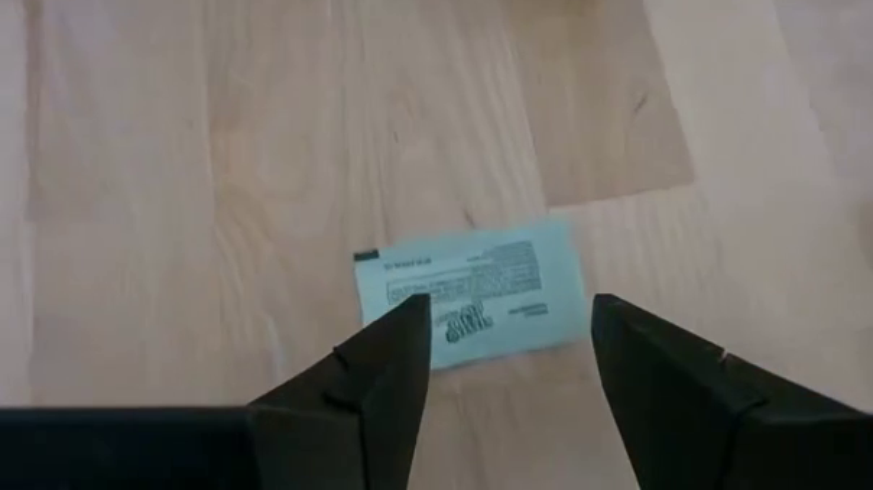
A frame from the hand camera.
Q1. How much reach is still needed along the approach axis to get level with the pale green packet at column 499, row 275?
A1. 0.9 inches.

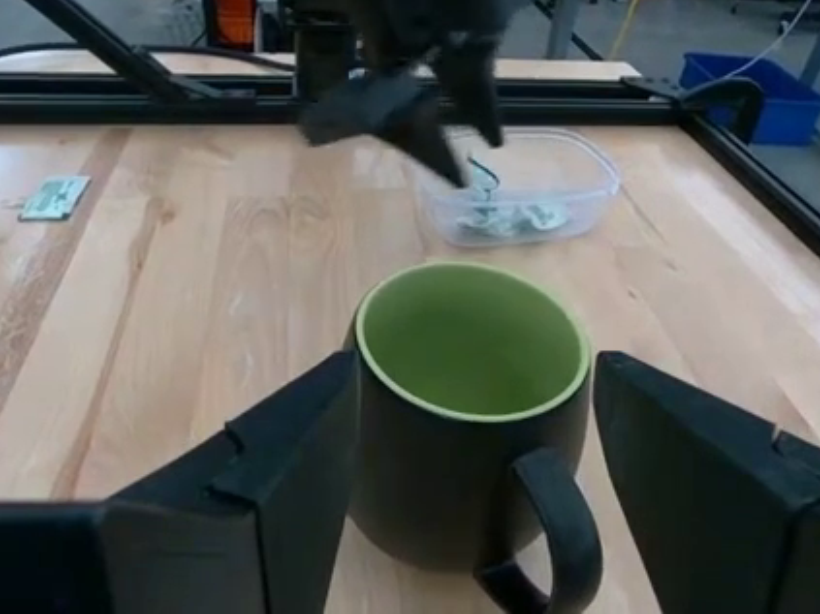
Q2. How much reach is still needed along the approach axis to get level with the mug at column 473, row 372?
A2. 5.6 inches.

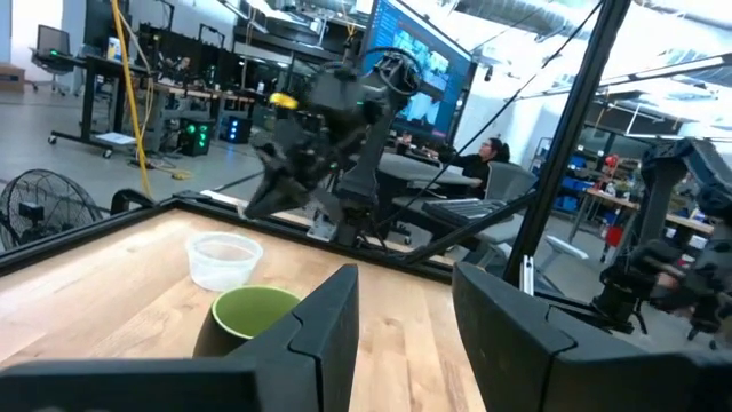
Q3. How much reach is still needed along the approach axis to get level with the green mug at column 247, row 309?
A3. 7.7 inches.

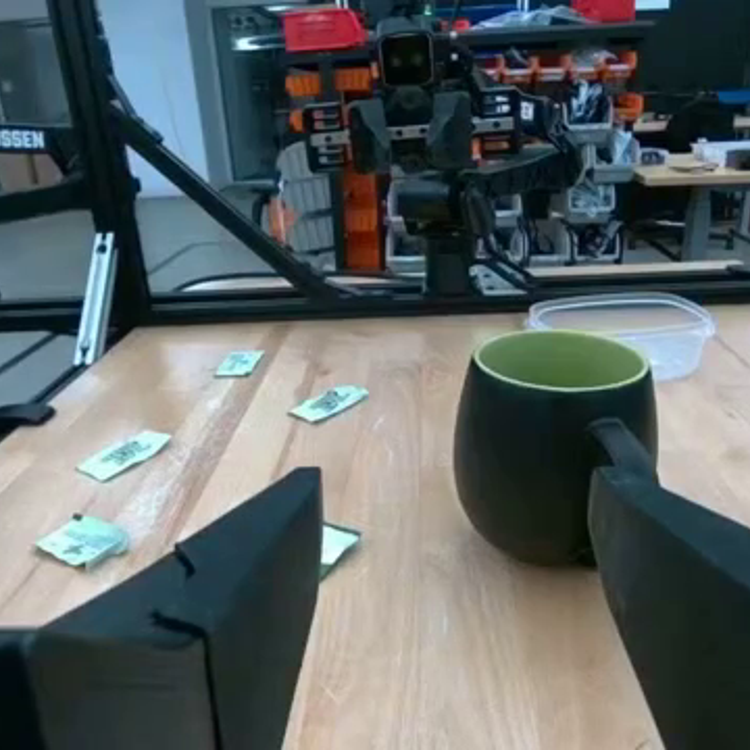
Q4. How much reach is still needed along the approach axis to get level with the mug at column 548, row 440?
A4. 6.9 inches.

